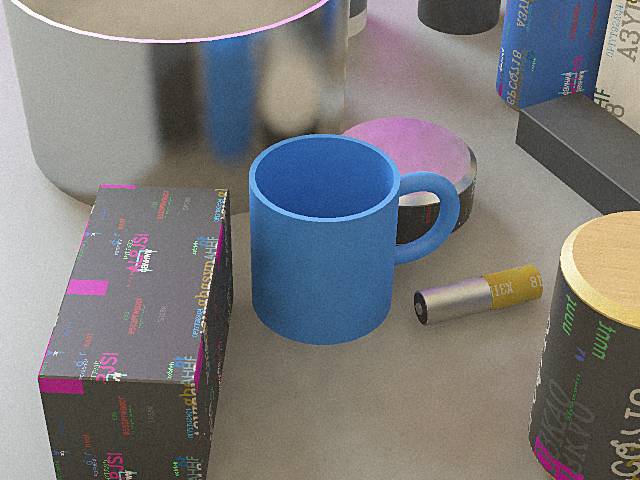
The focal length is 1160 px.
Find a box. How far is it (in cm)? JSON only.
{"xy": [141, 337], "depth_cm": 47.8}
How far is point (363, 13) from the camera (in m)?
0.828
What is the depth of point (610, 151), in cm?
67.2
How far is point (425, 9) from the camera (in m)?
0.836
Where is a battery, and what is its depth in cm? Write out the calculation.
Pixel: (477, 295)
Opposite edges: (415, 309), (541, 280)
Span in pixels = √((541 − 415)² + (309 − 280)²) = 129 px
Actual span ≈ 6.8 cm
Depth = focal length × actual span / span in pixels = 1160 × 6.8 / 129 = 61.1 cm
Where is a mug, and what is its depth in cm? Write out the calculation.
Pixel: (332, 256)
Opposite edges: (354, 138), (354, 339)
Span in pixels = 339 − 138 = 201 px
Actual span ≈ 10.1 cm
Depth = focal length × actual span / span in pixels = 1160 × 10.1 / 201 = 58.3 cm
